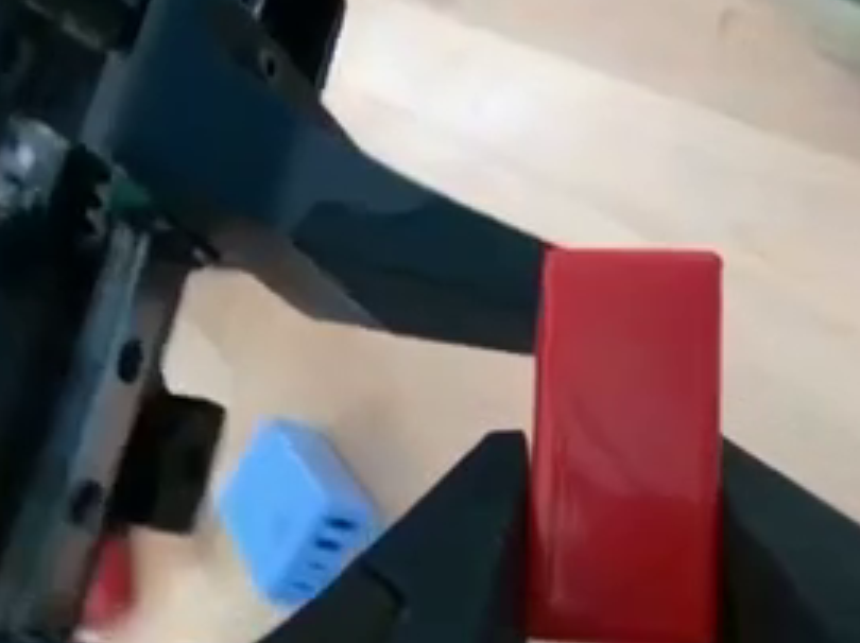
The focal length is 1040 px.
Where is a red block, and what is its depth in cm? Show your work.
Location: (629, 444)
Opposite edges: (533, 450), (718, 450)
Span in the image = 718 − 533 = 185 px
Actual span ≈ 1.6 cm
Depth = focal length × actual span ÷ span in the image = 1040 × 1.6 ÷ 185 = 9.0 cm
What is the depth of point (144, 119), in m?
0.131
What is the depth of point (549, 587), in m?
0.088
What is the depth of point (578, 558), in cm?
8.9
